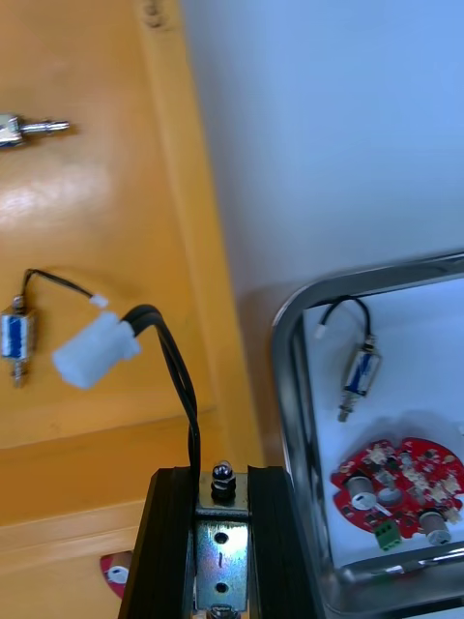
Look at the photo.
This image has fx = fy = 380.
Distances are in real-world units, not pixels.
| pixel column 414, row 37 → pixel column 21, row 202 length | 9.3 inches |
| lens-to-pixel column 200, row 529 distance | 3.5 inches |
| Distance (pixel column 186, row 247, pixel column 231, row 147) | 3.4 inches |
